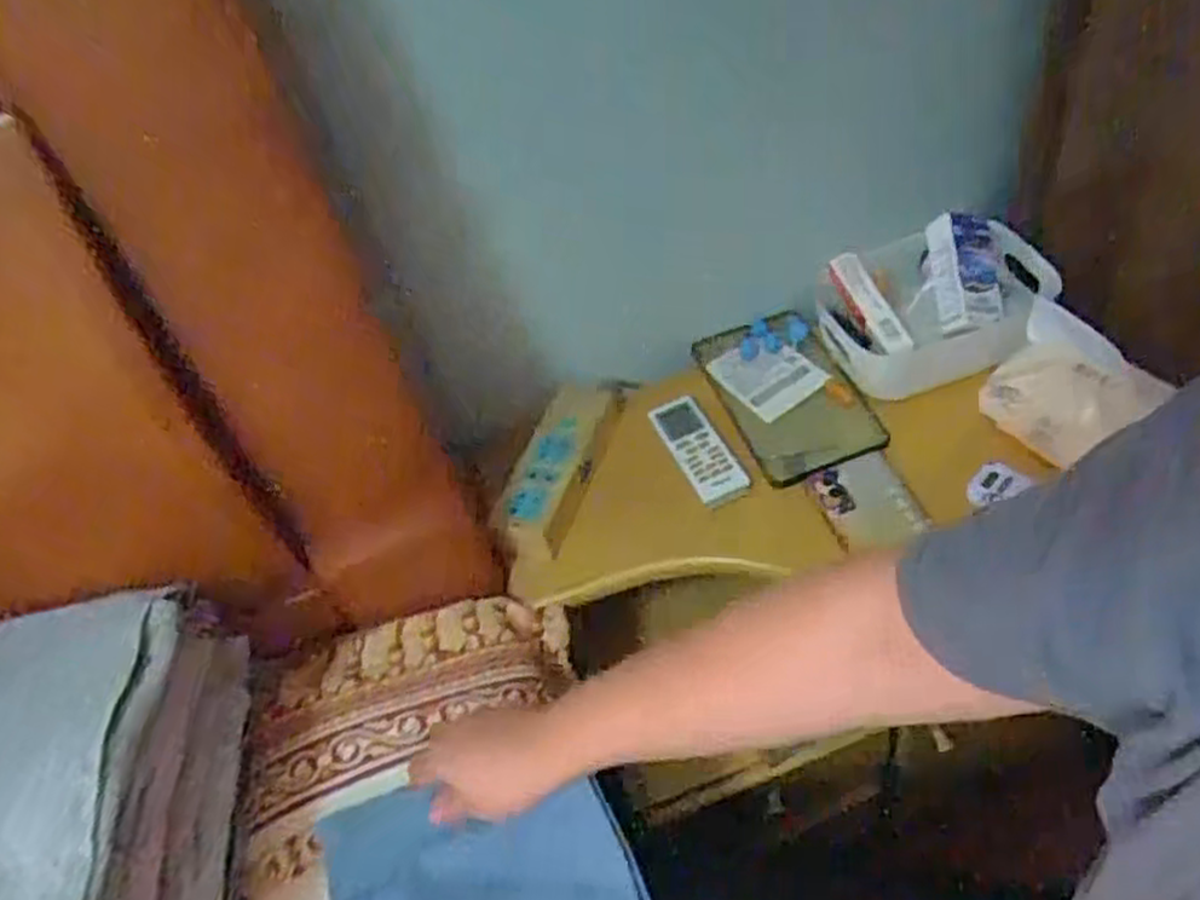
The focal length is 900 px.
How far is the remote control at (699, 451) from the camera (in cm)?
79.6
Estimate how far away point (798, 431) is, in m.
0.831
